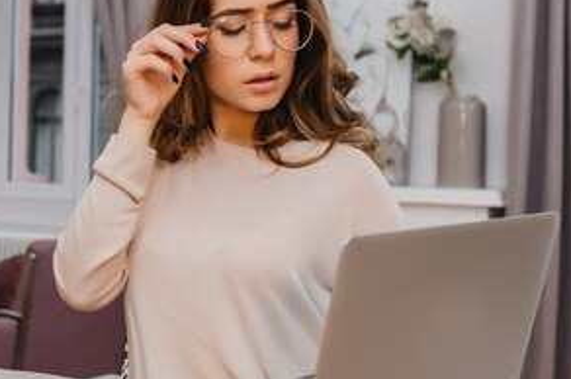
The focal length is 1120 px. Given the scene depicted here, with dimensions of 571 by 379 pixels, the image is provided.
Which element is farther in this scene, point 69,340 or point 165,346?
point 69,340

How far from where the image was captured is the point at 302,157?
1409mm

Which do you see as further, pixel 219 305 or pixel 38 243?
pixel 38 243

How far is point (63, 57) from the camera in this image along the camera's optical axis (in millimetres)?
5766

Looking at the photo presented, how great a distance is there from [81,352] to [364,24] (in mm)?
2012

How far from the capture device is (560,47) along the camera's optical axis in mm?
4125

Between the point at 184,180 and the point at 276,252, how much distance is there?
6.8 inches

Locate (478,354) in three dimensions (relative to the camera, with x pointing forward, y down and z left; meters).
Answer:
(1.20, 0.17, -0.20)

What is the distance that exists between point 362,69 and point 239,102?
326cm

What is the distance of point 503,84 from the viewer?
4422 mm

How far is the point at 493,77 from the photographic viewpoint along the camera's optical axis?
14.6ft

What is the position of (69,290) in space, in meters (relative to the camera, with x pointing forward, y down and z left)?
(1.35, 0.12, 0.26)

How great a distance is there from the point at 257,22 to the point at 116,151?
0.24m

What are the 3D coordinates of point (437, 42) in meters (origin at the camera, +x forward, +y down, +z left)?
(4.39, -0.58, -0.59)

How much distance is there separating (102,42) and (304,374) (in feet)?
13.3

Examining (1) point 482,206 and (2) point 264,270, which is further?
(1) point 482,206

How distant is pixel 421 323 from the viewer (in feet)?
3.62

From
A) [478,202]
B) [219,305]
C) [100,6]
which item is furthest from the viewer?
[100,6]

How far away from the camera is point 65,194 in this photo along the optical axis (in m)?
5.70

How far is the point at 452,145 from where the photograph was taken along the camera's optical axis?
14.1 feet

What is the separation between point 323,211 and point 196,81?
0.81ft

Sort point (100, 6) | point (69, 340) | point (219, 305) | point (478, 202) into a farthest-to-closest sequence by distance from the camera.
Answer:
point (100, 6) → point (478, 202) → point (69, 340) → point (219, 305)

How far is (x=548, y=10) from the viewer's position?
4.21 m
